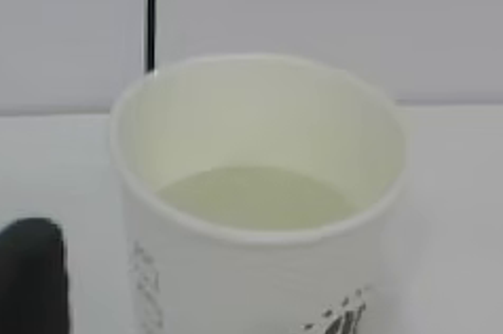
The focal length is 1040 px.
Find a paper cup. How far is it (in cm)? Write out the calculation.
Position in the image: (248, 313)
Endpoints: (135, 297), (376, 266)
Apparent size = sqrt((376 - 135)^2 + (297 - 266)^2) = 243 px
True size: about 6.6 cm
Distance from the camera = focal length * true size / apparent size = 1040 * 6.6 / 243 = 28.2 cm
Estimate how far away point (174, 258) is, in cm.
25.8
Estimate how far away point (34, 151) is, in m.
0.470
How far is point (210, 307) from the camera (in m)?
0.262
